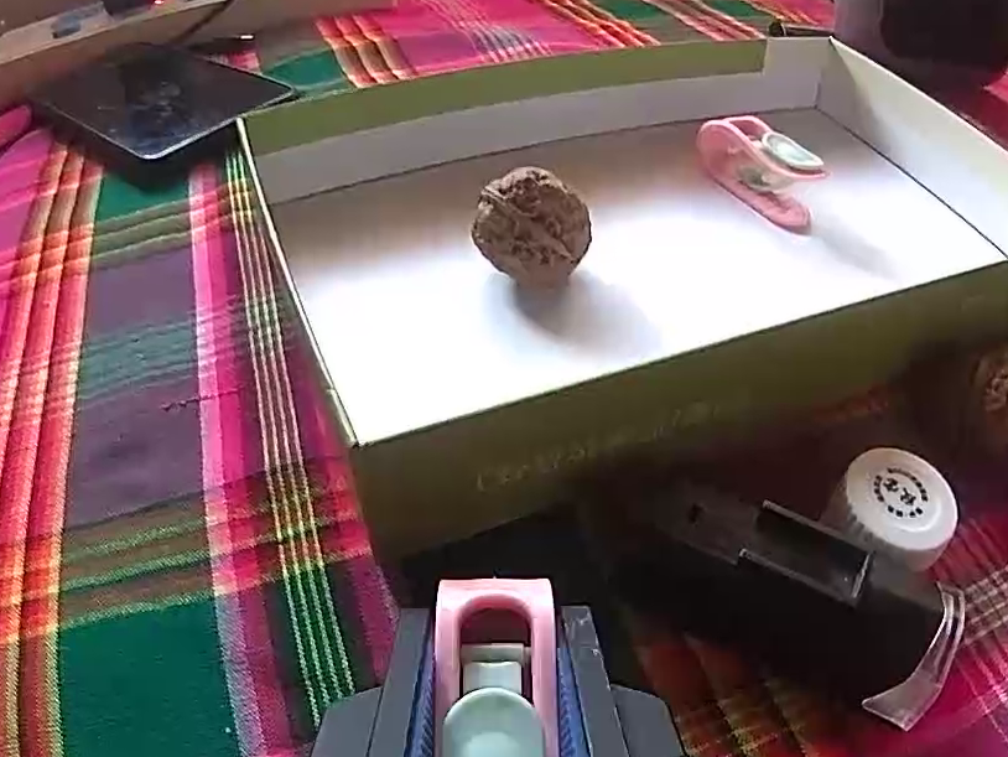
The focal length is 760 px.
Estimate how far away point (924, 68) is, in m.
0.323
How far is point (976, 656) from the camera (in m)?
0.134
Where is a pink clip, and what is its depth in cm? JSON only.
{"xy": [495, 732], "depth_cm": 10.0}
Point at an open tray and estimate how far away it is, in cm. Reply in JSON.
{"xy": [691, 367], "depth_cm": 14.5}
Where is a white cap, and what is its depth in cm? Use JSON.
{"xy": [895, 497], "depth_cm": 14.0}
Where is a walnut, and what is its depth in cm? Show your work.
Location: (533, 227)
Endpoints: (483, 188), (579, 263)
Span in pixels = sqrt((579 - 483)^2 + (263 - 188)^2) = 122 px
Actual span ≈ 3.2 cm
Distance from the camera = focal length * actual span / span in pixels = 760 * 3.2 / 122 = 19.9 cm
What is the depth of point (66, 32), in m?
0.346
